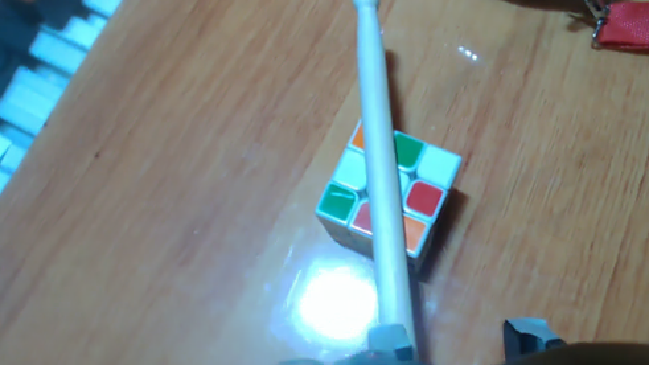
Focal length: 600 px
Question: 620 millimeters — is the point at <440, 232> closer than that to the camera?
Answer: Yes

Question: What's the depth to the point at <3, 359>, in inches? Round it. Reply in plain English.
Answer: Along the camera's viewing axis, the point at <3, 359> is 14 inches out.

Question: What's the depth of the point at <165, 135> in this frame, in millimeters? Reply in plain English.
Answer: In this image, the depth of the point at <165, 135> is roughly 375 millimeters.

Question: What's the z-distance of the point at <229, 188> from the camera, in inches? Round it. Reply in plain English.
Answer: The point at <229, 188> sits 14 inches from the camera.

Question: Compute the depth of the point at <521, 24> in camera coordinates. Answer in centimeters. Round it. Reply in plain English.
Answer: In this image, the depth of the point at <521, 24> is roughly 36 centimeters.

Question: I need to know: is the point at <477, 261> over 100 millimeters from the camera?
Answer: Yes

